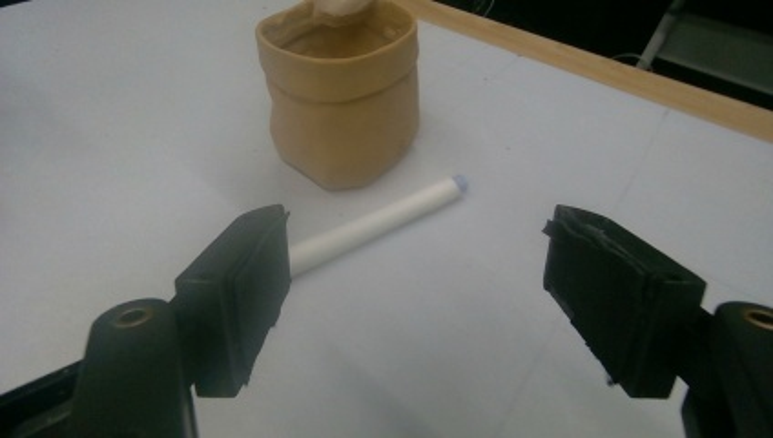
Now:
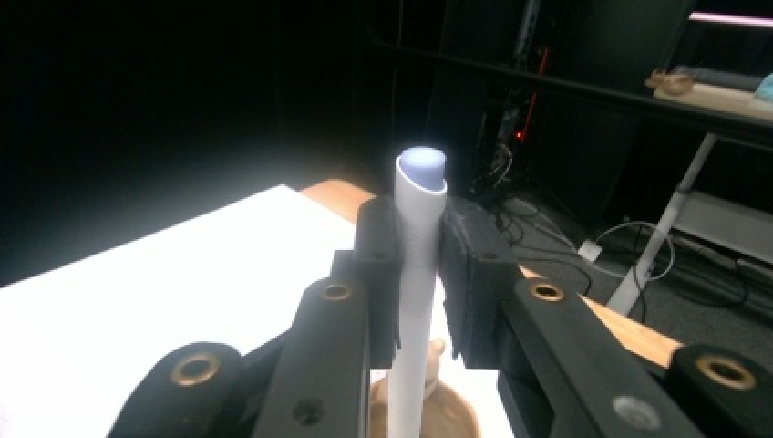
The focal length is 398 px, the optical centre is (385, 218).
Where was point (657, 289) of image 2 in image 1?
hidden
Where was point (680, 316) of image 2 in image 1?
hidden
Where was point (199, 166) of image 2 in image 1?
out of view
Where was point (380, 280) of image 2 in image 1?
on the gripper
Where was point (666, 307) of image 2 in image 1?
hidden
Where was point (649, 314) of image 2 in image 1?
hidden
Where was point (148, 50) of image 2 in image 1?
out of view
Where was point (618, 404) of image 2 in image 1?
out of view
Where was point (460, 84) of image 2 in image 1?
out of view
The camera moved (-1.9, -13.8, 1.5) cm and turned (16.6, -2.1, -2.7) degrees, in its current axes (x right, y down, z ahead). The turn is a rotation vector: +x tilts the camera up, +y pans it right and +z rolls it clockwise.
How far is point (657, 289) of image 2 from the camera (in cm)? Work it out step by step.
Same point in image 1: hidden, so can't triangulate
Estimated depth ≈ 154.6 cm
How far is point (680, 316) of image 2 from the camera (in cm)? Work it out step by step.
Same point in image 1: hidden, so can't triangulate
Estimated depth ≈ 142.9 cm
